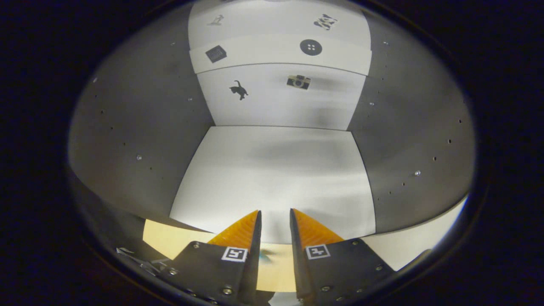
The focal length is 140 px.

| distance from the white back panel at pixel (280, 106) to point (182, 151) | 0.24 m |
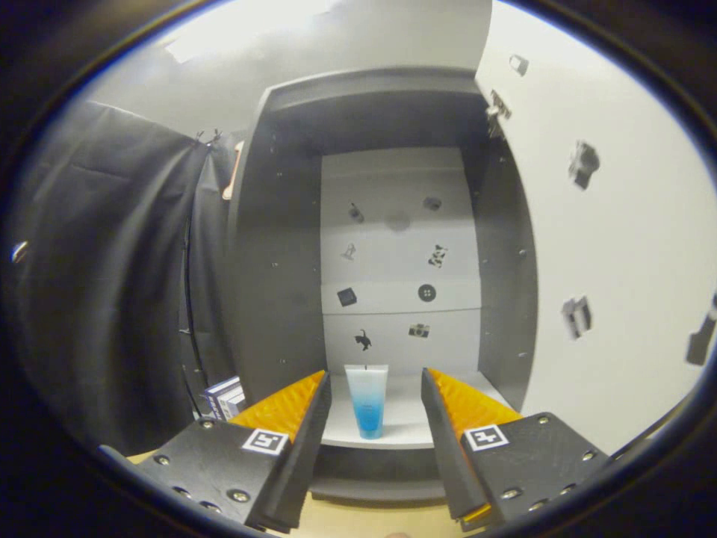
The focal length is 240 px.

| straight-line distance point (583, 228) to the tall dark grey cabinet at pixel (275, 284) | 0.38 m |
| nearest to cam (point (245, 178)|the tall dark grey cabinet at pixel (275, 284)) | point (245, 178) |
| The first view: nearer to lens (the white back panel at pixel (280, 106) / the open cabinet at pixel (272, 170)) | the open cabinet |
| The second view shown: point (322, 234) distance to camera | 0.56 m |
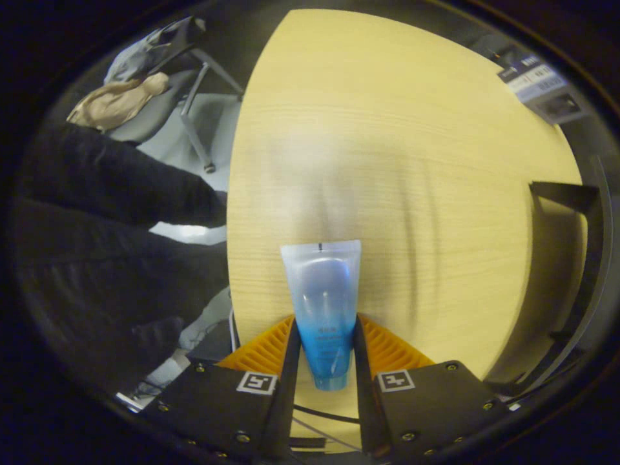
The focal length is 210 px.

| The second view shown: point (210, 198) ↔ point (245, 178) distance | 0.68 m |
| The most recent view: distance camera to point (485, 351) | 0.13 m |
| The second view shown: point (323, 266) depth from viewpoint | 0.55 m |
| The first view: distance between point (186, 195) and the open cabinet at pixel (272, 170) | 0.16 m |
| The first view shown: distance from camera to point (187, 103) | 0.22 m |
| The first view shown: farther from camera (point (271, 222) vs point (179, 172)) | point (179, 172) |
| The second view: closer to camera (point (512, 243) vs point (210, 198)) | point (512, 243) |
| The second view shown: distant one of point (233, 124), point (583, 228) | point (233, 124) |
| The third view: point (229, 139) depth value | 0.88 m |
